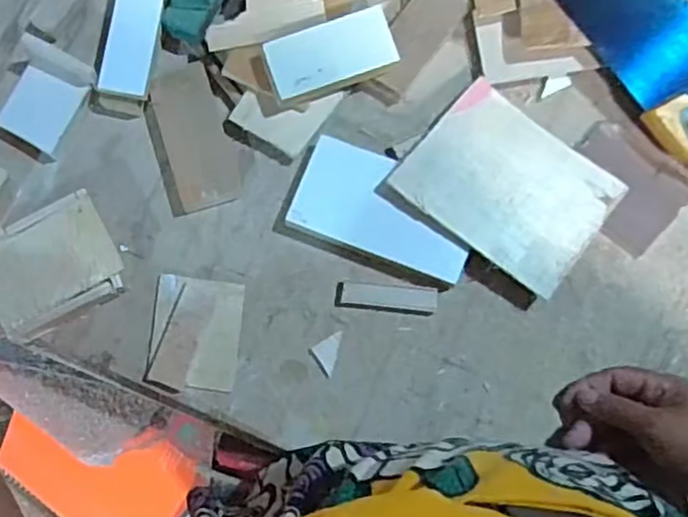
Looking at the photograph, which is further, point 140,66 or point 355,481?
point 140,66

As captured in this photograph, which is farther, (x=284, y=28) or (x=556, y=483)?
(x=284, y=28)

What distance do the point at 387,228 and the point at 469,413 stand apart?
158 millimetres

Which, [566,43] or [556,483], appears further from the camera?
[566,43]

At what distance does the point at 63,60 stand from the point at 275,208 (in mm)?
225

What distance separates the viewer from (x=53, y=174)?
0.565 metres

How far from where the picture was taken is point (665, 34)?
0.582 meters

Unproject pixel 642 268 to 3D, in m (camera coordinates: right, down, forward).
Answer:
(0.224, 0.010, 0.576)

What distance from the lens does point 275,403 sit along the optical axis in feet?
1.766

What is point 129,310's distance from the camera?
546 mm

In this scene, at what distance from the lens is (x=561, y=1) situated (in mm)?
603

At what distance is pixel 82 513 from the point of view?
1121 mm

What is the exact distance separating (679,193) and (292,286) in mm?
306

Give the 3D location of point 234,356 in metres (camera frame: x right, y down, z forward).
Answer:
(-0.091, 0.081, 0.543)

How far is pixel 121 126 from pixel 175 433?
1.452ft

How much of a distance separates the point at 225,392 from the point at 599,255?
31.3 cm

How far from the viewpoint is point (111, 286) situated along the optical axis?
519 millimetres

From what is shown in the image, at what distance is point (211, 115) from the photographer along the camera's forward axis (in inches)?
22.73

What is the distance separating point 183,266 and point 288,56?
18.9 centimetres

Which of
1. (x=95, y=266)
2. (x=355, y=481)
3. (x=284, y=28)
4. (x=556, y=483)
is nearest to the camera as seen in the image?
(x=556, y=483)

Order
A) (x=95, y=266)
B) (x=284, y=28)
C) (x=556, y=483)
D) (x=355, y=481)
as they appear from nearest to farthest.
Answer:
(x=556, y=483), (x=355, y=481), (x=95, y=266), (x=284, y=28)

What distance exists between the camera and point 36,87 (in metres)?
0.566

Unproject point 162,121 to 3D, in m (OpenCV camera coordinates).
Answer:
(-0.156, -0.116, 0.564)
